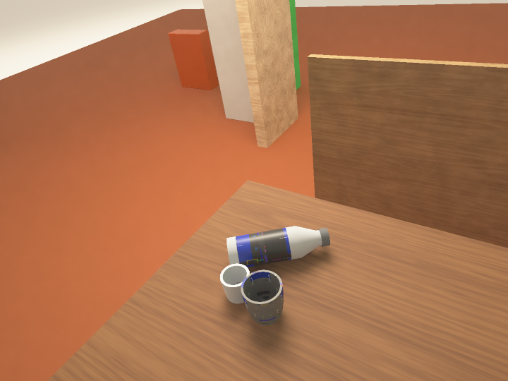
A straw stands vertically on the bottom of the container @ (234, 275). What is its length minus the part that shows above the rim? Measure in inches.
roughly 1.5 inches

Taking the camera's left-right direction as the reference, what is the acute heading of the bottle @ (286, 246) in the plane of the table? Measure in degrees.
roughly 6 deg

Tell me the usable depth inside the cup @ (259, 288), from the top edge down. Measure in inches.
roughly 2.0 inches

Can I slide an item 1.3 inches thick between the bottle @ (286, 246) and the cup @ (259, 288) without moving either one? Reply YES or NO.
YES

